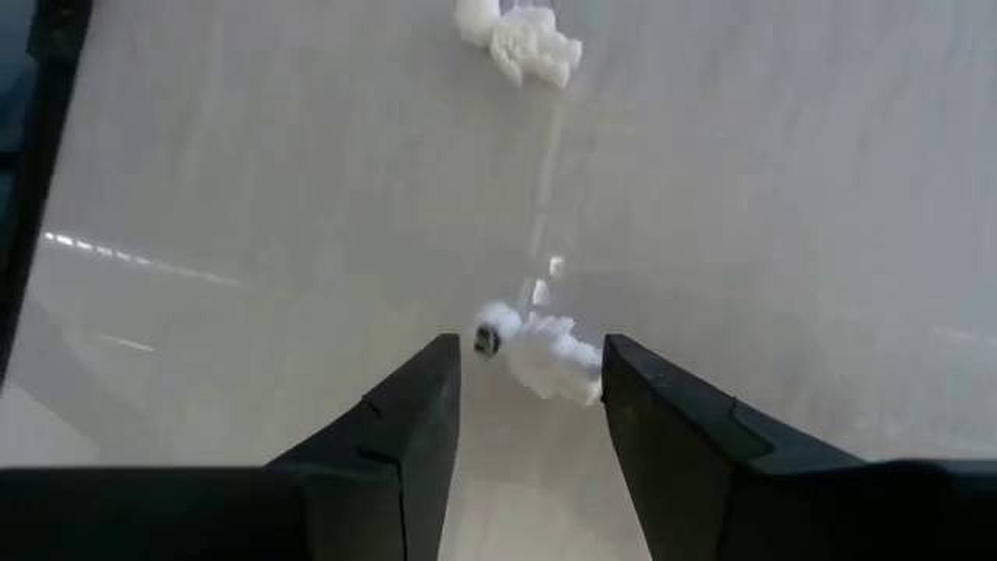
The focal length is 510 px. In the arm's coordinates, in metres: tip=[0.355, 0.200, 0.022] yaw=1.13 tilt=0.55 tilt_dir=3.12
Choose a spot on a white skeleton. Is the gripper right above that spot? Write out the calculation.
White skeleton: at (536, 346)
Spot straight below the gripper: (550, 363)
Error right in the image ≈ -0.003 m
Error up in the image ≈ 0.004 m
Image right, in the arm's axes = (cos(yaw), sin(yaw)) = (cos(1.13), sin(1.13)) = (0.427, 0.904)
Image up, in the arm's axes = (-sin(yaw), cos(yaw)) = (-0.904, 0.427)
Move = error right · image right + error up · image up = -0.003 · (0.427, 0.904) + 0.004 · (-0.904, 0.427) = (-0.005, -0.001) m
Goal = tip + move = (0.355, 0.200) + (-0.005, -0.001) = (0.350, 0.199) m
Length of the move = √((-0.005)² + (-0.001)²) = 0.005 m
Lined up (within 0.02 m)? 0.005 < 0.02, so yes
